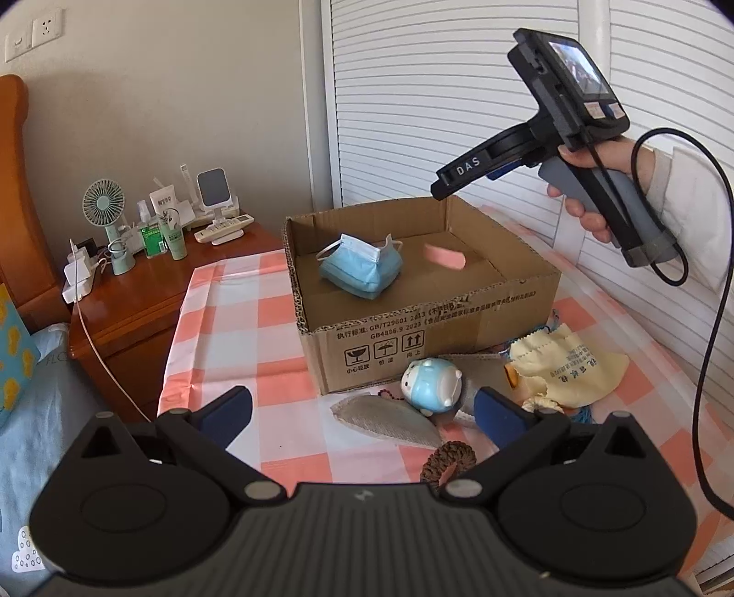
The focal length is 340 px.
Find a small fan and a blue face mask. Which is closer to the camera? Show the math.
Small fan: at (103, 204), depth ≈ 53.5 cm
Blue face mask: at (360, 268), depth ≈ 35.6 cm
Compare the depths: 35.6 < 53.5
Closer: blue face mask
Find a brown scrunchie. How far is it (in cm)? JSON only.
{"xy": [454, 453], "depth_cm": 20.2}
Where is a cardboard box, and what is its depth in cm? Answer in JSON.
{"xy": [434, 309], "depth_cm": 26.5}
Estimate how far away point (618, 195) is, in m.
0.18
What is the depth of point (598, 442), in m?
0.06
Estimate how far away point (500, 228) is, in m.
0.38
